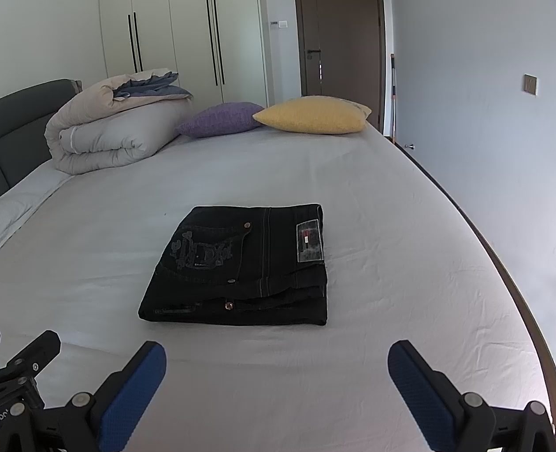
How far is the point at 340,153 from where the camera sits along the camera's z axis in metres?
0.861

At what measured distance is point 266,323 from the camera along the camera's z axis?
0.323 metres

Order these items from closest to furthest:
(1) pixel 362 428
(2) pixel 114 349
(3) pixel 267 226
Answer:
(1) pixel 362 428, (2) pixel 114 349, (3) pixel 267 226

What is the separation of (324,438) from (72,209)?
40.76 inches

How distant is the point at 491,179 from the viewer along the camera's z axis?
4.292ft

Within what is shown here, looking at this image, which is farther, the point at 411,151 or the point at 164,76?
the point at 411,151

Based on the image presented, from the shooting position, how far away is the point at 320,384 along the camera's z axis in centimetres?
25.1

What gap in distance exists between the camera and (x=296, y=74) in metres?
3.136

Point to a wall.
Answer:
(518, 134)

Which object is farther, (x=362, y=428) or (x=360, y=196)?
(x=360, y=196)

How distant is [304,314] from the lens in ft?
1.063

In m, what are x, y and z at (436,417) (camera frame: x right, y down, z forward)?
(0.053, 0.060, 0.060)

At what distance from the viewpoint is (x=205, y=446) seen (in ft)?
0.650

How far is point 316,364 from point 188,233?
0.319 meters

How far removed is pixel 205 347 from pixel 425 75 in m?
2.950

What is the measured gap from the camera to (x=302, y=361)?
27.9cm

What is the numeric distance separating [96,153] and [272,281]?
1.282m

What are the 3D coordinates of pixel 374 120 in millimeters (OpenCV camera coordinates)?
(1339, -1520, 3470)
